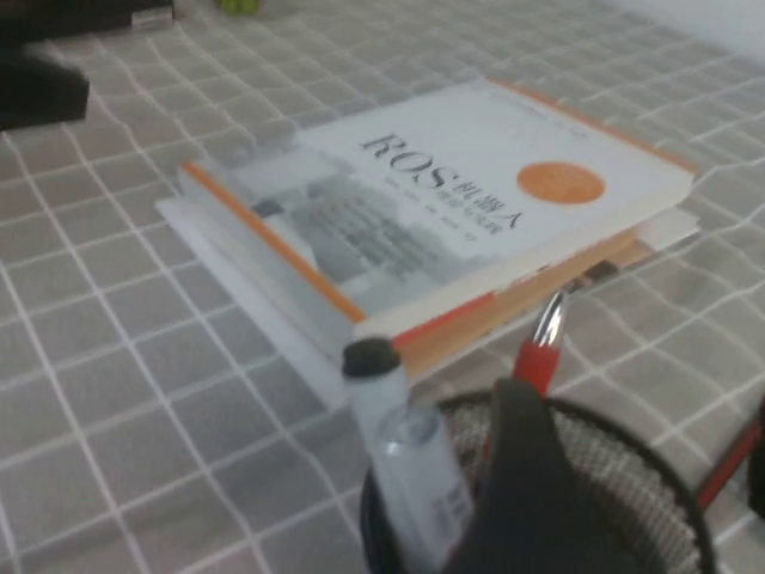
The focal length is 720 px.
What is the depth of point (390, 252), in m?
0.375
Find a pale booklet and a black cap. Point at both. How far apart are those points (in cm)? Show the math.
Pale booklet: pixel (378, 221), depth ~ 39.9 cm
Black cap: pixel (367, 358), depth ~ 18.1 cm
Gap across the image ~ 5.7 cm
Depth gap = 39.9 - 18.1 = 21.8 cm
Straight-line distance = sqrt(gap across the image**2 + depth gap**2) = sqrt(5.7**2 + 21.8**2) = 22.5 cm
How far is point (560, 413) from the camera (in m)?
0.220
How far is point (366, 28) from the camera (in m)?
0.770
